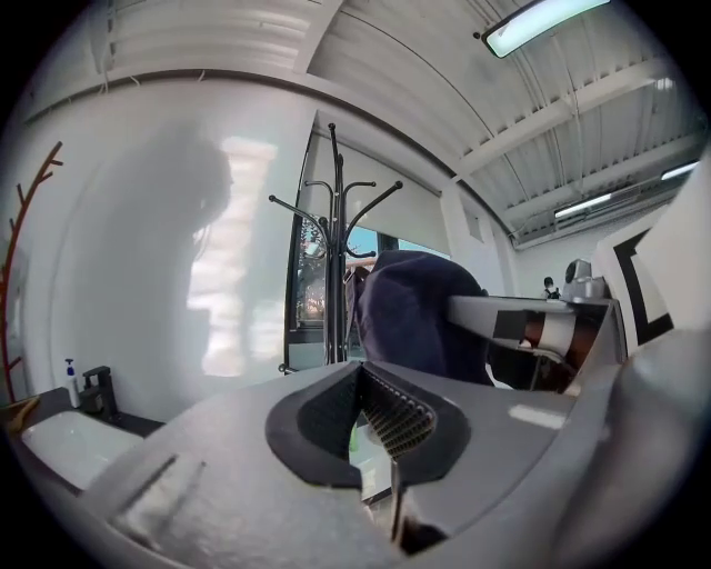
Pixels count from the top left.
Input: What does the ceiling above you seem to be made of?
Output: The ceiling looks like white-painted ribbed metal panels with beams.
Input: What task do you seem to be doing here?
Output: It isn't certain, but I may be handling the dark cloth item near the black rack with hooks.
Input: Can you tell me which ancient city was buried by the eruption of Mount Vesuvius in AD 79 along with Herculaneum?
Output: Pompeii was buried by that eruption along with Herculaneum.
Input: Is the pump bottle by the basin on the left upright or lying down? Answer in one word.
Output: Upright
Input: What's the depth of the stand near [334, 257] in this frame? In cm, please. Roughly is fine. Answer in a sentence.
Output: I'd say 43 centimeters.
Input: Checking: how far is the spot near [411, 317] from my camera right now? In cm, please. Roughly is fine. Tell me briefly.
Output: Looks like 12 centimeters.
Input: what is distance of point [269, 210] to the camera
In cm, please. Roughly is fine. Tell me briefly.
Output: Approximately 61 centimeters.
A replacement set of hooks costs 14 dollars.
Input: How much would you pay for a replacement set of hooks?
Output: A replacement set of hooks costs 14 dollars.
